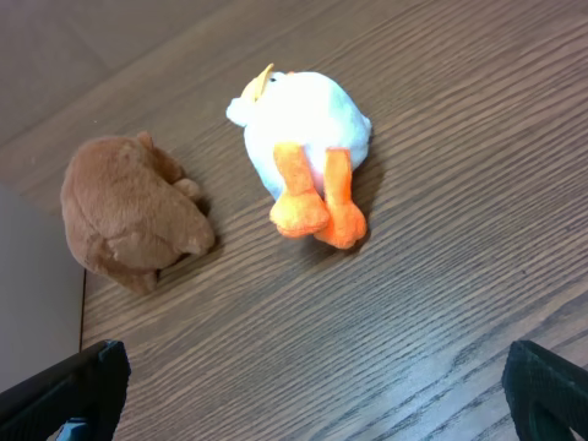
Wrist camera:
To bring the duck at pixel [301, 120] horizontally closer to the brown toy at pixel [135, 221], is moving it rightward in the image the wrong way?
yes
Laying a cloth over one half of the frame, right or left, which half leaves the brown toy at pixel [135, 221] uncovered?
right
